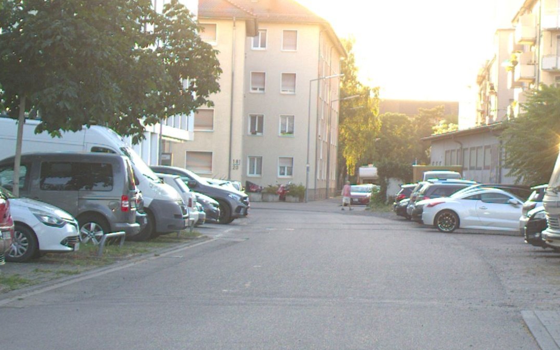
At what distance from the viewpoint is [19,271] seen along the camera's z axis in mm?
23924

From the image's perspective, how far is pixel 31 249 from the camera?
28125 mm

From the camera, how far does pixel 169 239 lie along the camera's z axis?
120 ft

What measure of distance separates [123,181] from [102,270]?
23.8 ft

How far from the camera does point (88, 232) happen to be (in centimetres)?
2864

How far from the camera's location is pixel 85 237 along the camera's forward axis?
28482 millimetres

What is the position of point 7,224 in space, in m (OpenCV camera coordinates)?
(-3.60, 0.65, 23.53)

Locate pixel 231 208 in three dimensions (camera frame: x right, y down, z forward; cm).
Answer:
(-139, 96, 5117)

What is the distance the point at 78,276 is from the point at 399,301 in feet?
19.6

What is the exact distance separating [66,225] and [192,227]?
1245 cm

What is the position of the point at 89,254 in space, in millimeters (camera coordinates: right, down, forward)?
(-3178, 1315, 29667)

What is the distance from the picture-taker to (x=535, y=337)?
1596cm

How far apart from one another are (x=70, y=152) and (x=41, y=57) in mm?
3305

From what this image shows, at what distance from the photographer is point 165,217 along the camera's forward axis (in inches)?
1500

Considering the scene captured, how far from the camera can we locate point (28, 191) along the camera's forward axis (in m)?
29.0

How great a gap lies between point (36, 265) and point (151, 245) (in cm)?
786

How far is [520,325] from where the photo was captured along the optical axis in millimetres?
17077
